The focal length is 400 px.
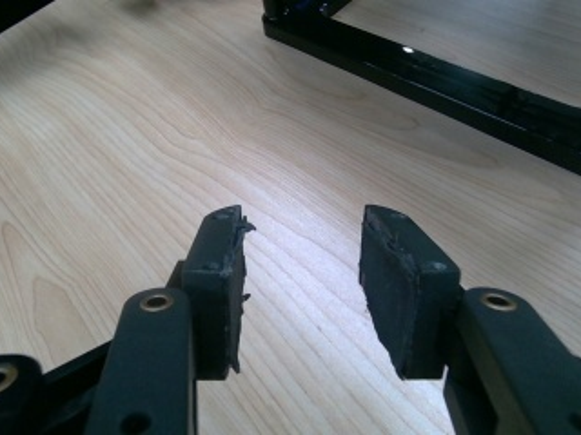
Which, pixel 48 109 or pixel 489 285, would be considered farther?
pixel 48 109

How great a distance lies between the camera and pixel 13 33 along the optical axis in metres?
0.398

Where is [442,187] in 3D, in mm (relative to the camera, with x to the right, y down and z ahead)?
(80, -16, 213)

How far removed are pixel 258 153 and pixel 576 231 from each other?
170 millimetres

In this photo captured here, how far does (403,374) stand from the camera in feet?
0.265

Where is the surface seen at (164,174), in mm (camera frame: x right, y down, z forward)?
(-82, -28, 252)

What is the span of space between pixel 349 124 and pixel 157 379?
21.8 cm

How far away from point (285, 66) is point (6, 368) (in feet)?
0.894

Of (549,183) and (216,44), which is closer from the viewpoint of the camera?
(549,183)

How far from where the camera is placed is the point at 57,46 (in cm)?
36.6

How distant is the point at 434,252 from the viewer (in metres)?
0.078

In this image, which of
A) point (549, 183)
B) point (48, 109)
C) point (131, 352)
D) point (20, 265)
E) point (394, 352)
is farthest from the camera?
point (48, 109)

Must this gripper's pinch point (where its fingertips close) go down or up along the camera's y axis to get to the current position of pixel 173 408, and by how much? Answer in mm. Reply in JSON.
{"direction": "down", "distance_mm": 18}

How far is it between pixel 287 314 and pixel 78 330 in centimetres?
11.2

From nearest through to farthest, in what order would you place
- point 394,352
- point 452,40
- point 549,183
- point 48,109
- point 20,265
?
point 394,352
point 549,183
point 20,265
point 452,40
point 48,109

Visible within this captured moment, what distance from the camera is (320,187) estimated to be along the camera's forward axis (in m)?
0.226

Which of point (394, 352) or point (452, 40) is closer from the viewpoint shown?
point (394, 352)

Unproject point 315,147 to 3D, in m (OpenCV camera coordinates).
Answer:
(0.015, -0.043, 0.243)

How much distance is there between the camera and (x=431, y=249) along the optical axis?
8.0 cm

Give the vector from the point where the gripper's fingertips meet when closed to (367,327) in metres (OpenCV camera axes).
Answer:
(0.031, 0.043, 0.067)

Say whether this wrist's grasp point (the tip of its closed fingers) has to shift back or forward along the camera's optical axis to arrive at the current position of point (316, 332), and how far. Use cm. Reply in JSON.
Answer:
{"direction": "forward", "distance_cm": 7.0}

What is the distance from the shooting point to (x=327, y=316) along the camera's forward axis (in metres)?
0.186

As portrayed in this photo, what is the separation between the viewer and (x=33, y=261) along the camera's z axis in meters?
0.232

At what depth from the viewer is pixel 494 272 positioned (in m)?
0.184

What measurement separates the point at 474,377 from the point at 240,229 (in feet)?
0.184

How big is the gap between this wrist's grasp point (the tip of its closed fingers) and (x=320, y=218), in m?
0.103

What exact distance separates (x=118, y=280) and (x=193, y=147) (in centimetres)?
9.8
